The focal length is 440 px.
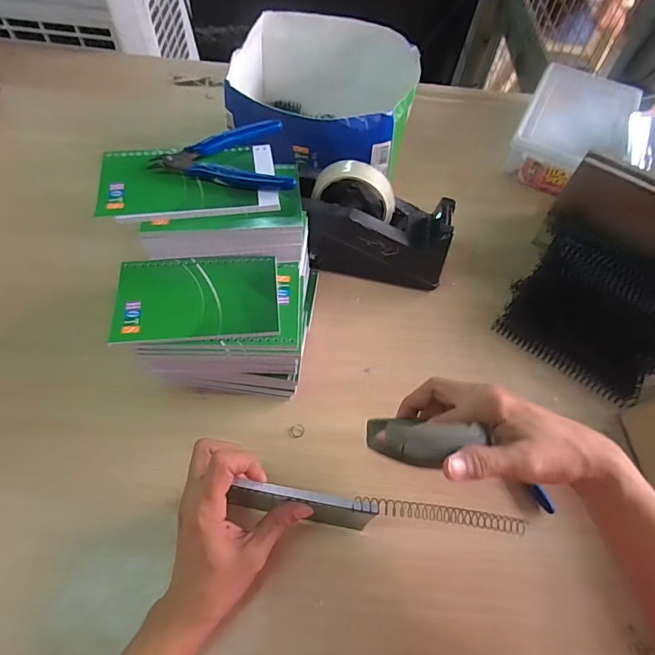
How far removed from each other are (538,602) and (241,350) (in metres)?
0.325

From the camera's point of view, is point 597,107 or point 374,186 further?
point 597,107

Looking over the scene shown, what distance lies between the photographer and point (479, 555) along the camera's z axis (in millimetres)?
381

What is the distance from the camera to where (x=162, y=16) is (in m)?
0.873

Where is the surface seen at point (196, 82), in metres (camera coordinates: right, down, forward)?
(-0.219, -0.409, 0.728)

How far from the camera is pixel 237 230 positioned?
371 mm

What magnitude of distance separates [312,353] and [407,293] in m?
0.143

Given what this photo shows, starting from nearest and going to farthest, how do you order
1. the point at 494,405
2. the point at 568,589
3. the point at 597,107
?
the point at 494,405, the point at 568,589, the point at 597,107

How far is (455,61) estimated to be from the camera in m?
2.264

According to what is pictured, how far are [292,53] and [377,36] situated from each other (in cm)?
12.4

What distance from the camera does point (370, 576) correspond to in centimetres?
36.7

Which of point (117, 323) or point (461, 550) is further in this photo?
point (461, 550)

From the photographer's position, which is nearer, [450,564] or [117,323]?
[117,323]

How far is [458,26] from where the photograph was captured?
2118mm

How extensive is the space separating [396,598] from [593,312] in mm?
349

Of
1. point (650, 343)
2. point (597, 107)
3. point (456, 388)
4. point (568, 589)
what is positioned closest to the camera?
point (456, 388)

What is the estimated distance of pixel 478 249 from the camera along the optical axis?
57.5 centimetres

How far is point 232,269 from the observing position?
376 millimetres

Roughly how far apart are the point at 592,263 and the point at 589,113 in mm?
367

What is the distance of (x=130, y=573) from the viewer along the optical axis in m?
0.358

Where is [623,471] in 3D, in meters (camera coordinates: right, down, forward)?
(0.190, 0.093, 0.280)

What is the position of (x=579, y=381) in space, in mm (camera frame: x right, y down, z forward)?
(273, 59, 474)

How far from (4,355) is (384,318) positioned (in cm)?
50.7
